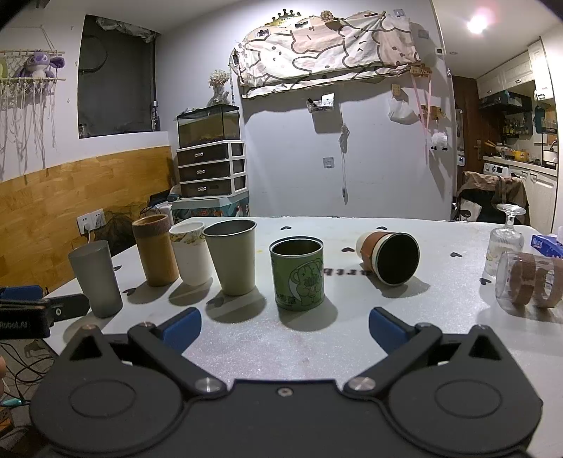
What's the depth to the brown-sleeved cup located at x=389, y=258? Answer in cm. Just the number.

37.5

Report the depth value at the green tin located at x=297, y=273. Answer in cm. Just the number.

32.7

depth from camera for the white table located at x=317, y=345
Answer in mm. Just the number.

278

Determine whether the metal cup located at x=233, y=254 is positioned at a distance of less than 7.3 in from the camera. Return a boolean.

false

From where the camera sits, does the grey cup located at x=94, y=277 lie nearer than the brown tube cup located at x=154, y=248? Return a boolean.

true

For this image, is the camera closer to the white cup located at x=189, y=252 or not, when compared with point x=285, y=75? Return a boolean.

true

